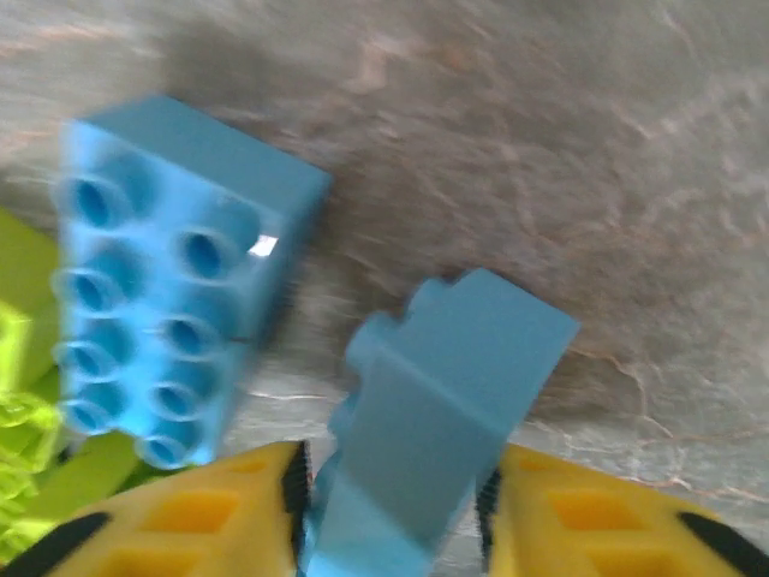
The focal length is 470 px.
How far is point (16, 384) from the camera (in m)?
0.10
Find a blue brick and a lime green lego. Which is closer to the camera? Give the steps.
Blue brick: at (188, 216), depth ≈ 6.5 cm
Lime green lego: at (28, 253), depth ≈ 9.3 cm
Compare the depths: 6.5 < 9.3
Closer to the camera: blue brick
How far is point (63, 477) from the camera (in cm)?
10.8
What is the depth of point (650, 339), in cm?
8.3
